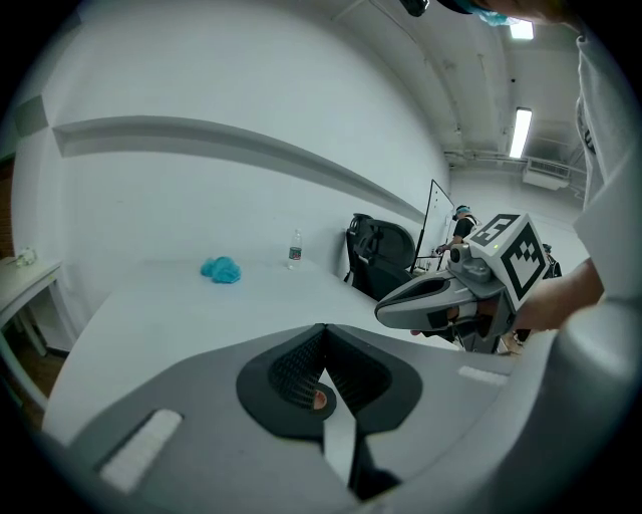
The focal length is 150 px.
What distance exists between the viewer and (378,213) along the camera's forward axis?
161.7 cm

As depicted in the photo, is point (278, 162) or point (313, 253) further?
point (313, 253)

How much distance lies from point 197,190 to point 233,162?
10.47 inches

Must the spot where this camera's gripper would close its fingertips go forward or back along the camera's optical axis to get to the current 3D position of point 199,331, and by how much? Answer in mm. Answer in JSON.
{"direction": "forward", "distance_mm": 177}

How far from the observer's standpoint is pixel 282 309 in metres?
0.466

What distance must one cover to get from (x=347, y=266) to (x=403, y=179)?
124.9 cm

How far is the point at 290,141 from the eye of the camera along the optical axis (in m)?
0.780

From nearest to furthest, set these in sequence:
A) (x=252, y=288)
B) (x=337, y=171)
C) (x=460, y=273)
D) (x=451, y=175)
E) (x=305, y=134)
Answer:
(x=460, y=273) < (x=252, y=288) < (x=305, y=134) < (x=337, y=171) < (x=451, y=175)

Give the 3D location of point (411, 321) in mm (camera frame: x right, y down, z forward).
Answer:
(86, 66, 128)

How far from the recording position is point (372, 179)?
4.164 feet

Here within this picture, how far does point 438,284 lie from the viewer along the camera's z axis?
159mm

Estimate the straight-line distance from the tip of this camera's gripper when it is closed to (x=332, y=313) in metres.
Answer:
0.413

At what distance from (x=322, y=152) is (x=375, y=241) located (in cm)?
74.2

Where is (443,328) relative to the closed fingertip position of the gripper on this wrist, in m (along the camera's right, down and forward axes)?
(0.109, 0.019, 0.006)

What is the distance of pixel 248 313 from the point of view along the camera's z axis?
1.343 ft

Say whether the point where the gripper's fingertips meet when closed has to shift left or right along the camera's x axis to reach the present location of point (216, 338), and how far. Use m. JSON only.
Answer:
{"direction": "left", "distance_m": 0.264}

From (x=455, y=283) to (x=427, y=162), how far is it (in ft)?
9.216

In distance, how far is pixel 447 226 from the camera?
77.83 inches

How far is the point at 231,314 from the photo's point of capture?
383mm

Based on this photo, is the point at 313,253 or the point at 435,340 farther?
the point at 313,253

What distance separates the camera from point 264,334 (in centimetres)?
34.7

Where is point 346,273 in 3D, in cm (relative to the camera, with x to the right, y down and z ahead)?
(24.3, 20.1, 158.5)

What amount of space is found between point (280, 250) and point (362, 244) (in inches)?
25.30

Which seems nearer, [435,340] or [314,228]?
[435,340]

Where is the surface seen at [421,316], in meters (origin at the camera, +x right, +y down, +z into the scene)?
(0.093, 0.059, 0.123)

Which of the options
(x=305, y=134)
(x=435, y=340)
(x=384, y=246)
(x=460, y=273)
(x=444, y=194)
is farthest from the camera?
(x=444, y=194)

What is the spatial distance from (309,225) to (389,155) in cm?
115.0
